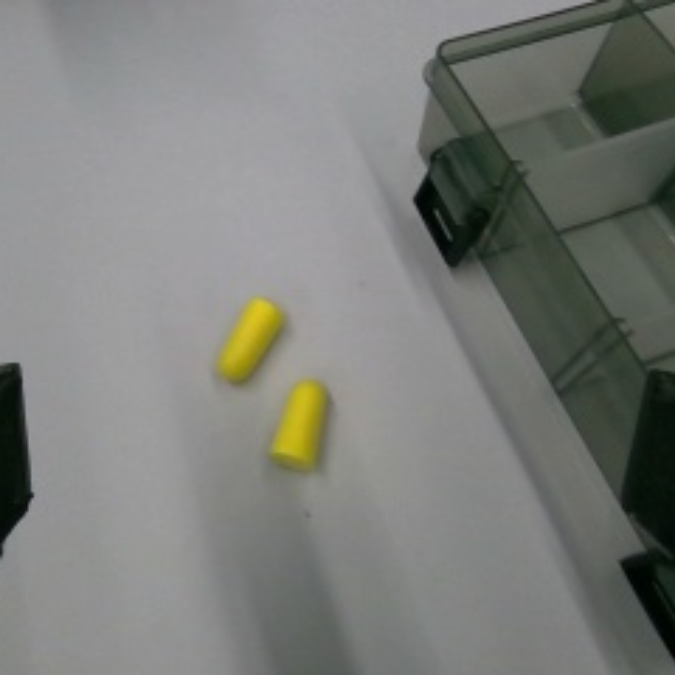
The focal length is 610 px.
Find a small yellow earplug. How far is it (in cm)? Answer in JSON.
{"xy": [299, 428], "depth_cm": 16.5}
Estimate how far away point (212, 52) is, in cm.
24.3
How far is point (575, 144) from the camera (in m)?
0.211
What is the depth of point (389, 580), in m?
0.157
